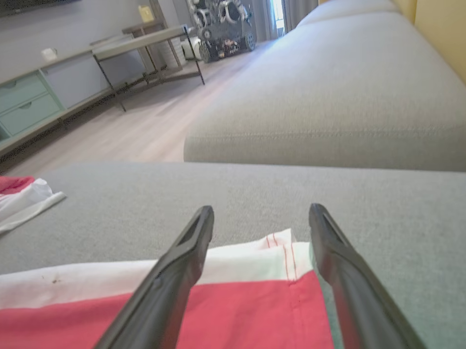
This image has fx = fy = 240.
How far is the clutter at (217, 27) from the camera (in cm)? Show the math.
Real span ≈ 67.0 cm
Edge pixels: (197, 32), (250, 20)
Span in the image = √((250 − 197)² + (32 − 20)²) = 54 px
Distance = focal length × real span ÷ span in the image = 240 × 67.0 ÷ 54 = 297.8 cm
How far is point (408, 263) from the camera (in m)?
0.146
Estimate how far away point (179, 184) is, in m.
0.285
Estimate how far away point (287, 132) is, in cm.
41.8
